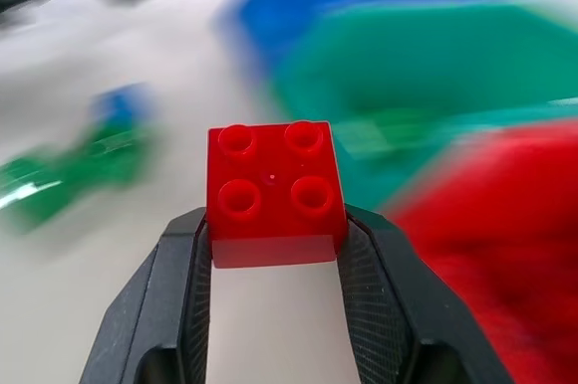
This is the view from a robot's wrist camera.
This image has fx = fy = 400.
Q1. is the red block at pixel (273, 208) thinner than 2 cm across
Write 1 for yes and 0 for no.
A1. 0

